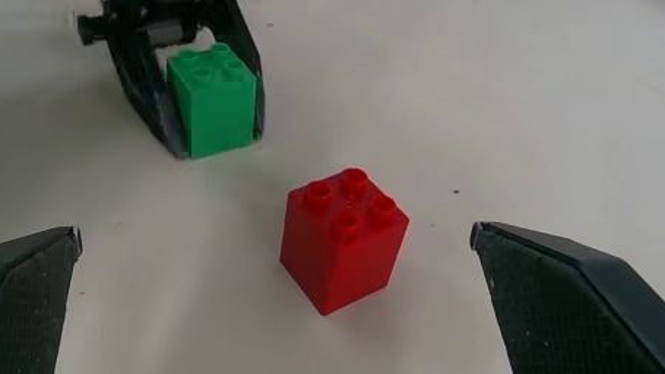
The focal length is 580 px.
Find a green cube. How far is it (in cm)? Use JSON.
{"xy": [214, 85], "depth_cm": 24.3}
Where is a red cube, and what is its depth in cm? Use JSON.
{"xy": [344, 228], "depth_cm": 17.9}
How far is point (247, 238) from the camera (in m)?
0.227
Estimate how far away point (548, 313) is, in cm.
8.1
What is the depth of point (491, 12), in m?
0.396
